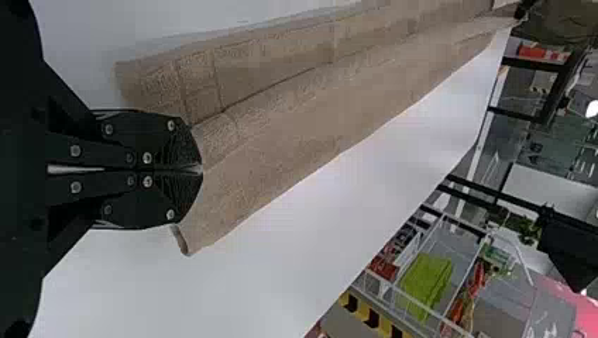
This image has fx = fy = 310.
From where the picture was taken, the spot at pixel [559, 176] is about 10480 millimetres away.
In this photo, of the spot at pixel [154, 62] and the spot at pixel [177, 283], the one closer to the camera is the spot at pixel [154, 62].
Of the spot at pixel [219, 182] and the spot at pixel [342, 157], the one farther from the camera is the spot at pixel [342, 157].
